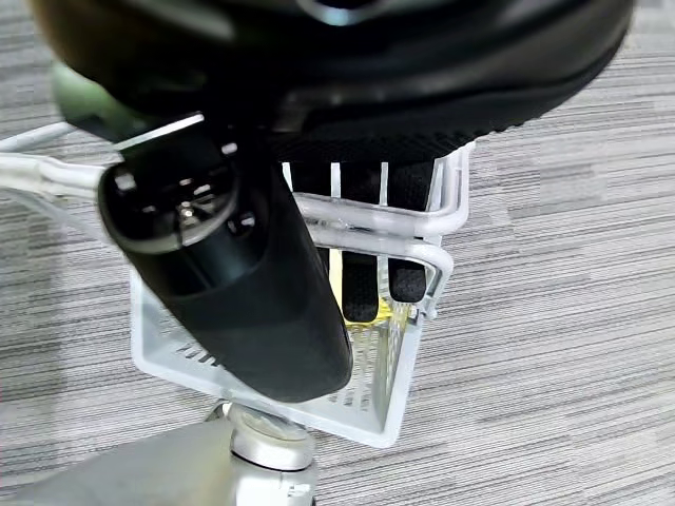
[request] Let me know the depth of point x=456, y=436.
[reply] 58.6 centimeters
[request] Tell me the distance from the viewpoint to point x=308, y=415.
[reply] 29.9 centimeters
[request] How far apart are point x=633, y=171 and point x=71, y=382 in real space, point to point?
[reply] 123.0 centimeters
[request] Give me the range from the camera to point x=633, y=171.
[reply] 71.8 centimeters
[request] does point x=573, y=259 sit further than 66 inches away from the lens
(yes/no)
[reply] no
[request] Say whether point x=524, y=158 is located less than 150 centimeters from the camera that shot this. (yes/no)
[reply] yes
